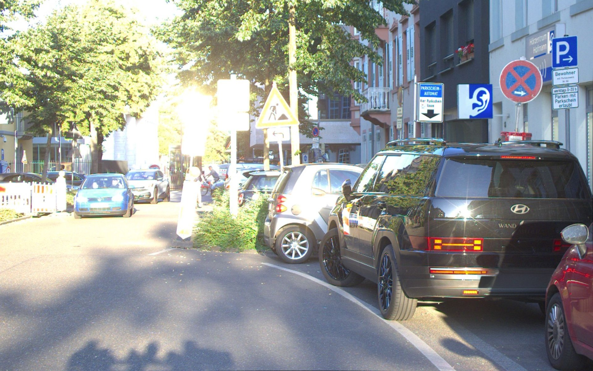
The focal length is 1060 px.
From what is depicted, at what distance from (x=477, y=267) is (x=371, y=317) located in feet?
5.31

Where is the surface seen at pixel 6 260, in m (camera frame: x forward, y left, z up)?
(16.87, 4.59, -1.25)

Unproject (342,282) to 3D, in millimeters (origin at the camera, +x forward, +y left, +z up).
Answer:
(12911, -590, -1215)

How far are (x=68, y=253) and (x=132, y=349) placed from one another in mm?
9988

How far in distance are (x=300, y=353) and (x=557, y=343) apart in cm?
202

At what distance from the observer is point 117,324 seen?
1005 centimetres

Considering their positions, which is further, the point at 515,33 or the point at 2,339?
the point at 515,33

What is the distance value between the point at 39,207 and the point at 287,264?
64.8 feet

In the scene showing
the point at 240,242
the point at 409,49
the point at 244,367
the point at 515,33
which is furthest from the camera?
the point at 409,49

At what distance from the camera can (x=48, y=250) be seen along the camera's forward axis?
753 inches

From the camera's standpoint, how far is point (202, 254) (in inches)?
726

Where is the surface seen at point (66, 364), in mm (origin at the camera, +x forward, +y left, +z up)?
(8094, 1746, -1383)

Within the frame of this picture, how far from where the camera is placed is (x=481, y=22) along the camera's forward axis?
2843 cm

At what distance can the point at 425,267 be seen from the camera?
943cm

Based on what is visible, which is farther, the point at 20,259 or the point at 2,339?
the point at 20,259

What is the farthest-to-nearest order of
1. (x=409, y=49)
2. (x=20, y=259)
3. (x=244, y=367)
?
(x=409, y=49), (x=20, y=259), (x=244, y=367)

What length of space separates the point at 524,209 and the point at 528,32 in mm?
15086

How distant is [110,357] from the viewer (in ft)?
27.5

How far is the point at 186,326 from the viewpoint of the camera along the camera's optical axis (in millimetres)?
9941

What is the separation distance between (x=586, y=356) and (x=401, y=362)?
4.80 feet

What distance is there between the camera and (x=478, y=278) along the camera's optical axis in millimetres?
9312

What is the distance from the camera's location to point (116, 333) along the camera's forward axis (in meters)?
9.50

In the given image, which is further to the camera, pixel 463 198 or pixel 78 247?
pixel 78 247
